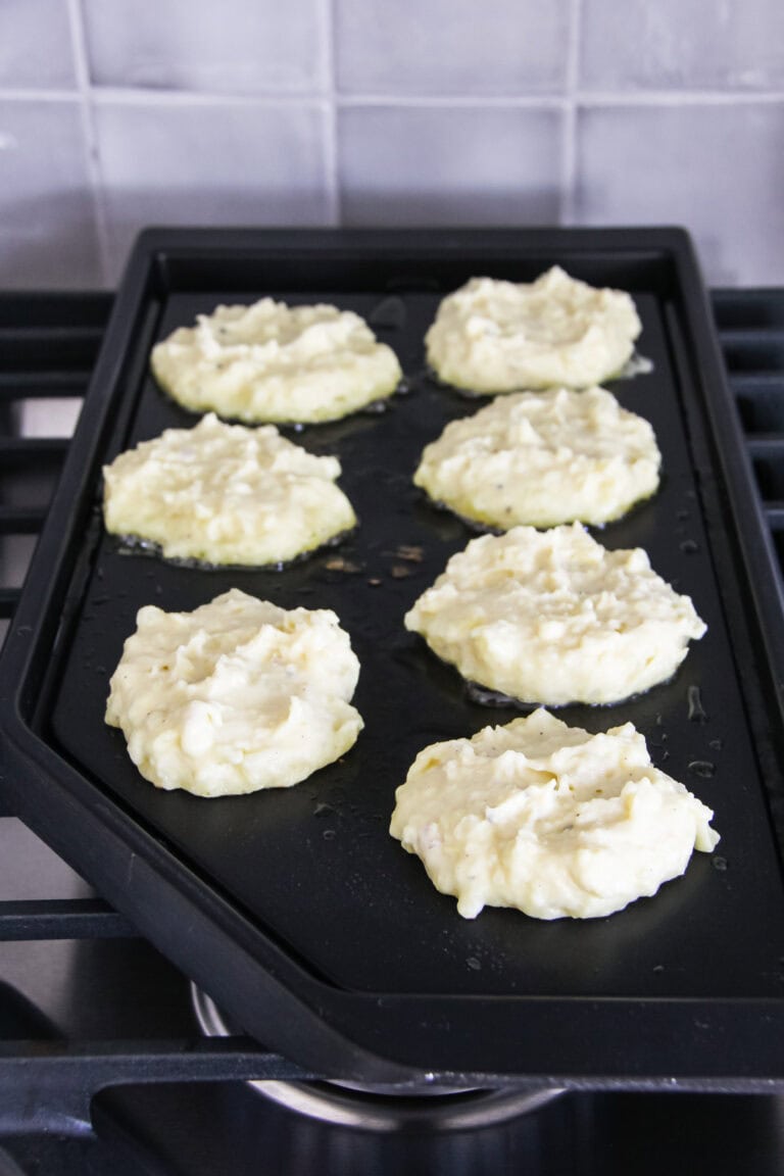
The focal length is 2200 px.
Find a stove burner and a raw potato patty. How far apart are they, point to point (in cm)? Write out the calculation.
Stove burner: at (381, 1099), depth ≈ 57.9 cm
Raw potato patty: at (548, 819), depth ≈ 58.9 cm
Gap across the image ≈ 8.6 cm
Depth gap = 58.9 - 57.9 = 1.0 cm
Distance = √(gap across the image² + depth gap²) = √(8.6² + 1.0²) = 8.7 cm
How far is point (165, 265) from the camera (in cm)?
84.0
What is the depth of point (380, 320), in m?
0.825
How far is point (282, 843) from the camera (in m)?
0.598
